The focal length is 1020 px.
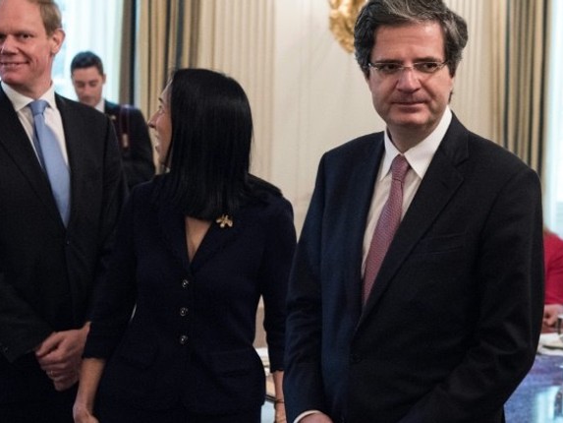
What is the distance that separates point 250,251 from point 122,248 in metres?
0.30

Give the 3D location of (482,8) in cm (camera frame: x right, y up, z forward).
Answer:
(142, 143, 721)

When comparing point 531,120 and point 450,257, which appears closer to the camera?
point 450,257

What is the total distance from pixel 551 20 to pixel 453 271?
608cm

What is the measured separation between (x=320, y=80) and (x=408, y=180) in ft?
15.7

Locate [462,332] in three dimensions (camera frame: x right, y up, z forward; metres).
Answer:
(0.32, -0.22, 1.82)

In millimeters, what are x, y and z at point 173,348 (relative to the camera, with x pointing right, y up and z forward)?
(-241, -305, 2267)

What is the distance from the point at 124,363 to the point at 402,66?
3.11 ft

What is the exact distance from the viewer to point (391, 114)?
1848mm

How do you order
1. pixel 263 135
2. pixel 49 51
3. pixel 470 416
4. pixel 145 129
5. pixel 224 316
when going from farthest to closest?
pixel 263 135, pixel 145 129, pixel 49 51, pixel 224 316, pixel 470 416

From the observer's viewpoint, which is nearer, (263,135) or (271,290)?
(271,290)

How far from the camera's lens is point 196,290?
2277mm

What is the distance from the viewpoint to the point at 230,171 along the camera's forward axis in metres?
2.34

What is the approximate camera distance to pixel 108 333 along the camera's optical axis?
236cm

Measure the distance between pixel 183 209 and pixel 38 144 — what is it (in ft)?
1.87

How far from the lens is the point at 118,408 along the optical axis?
7.45 feet

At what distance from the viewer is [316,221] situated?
6.71 feet

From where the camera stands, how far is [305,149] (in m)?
6.60

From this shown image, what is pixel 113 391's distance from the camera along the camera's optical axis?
2275mm

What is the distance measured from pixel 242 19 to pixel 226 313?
418 centimetres

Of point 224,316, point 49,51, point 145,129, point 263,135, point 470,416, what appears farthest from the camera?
point 263,135

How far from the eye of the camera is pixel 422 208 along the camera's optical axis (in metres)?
1.83

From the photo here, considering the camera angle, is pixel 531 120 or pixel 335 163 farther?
pixel 531 120
